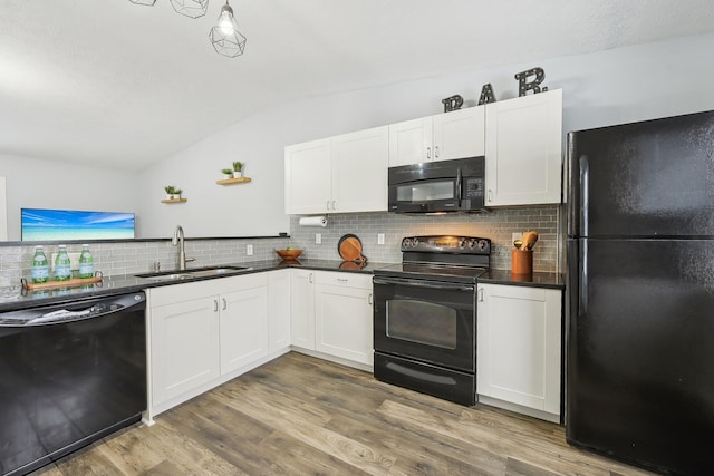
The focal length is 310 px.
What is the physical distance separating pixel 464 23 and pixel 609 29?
96cm

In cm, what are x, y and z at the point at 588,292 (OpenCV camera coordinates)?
(123, 29, 165)

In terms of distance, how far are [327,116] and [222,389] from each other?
9.45 ft

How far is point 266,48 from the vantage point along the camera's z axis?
262cm

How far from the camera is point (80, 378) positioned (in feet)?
5.45

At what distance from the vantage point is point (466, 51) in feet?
8.01

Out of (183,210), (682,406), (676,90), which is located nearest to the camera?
(682,406)

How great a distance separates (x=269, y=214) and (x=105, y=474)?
2848 mm

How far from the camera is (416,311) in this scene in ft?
7.55

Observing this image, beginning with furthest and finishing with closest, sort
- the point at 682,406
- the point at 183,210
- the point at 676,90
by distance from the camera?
the point at 183,210
the point at 676,90
the point at 682,406

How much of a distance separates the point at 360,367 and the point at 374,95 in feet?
8.77

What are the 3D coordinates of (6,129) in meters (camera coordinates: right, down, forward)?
(-4.12, -1.27, 3.64)

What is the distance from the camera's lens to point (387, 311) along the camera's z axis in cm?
242

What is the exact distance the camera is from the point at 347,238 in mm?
3389

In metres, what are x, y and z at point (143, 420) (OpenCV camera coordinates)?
(-1.36, 1.17, 1.97)

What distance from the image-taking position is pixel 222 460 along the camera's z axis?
1646mm

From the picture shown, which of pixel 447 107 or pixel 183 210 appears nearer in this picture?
pixel 447 107

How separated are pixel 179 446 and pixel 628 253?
2617 mm

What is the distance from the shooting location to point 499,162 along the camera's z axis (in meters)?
2.24

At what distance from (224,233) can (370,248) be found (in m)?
2.35

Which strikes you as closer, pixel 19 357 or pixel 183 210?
pixel 19 357

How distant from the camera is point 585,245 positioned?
1.65 m
